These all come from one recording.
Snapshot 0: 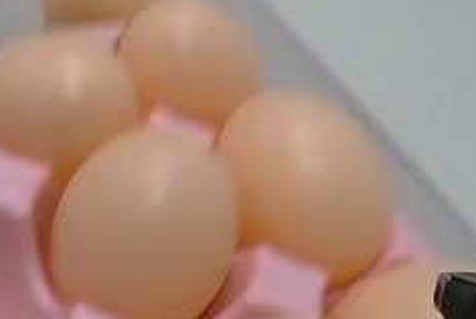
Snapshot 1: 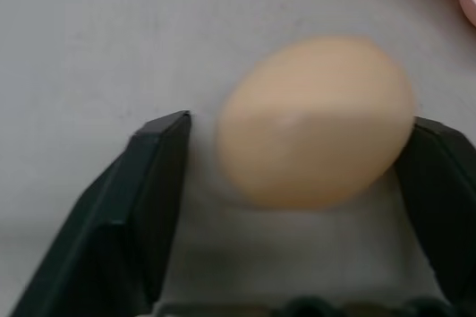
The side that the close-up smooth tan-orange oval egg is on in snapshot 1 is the right.
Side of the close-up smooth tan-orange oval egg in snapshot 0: left.
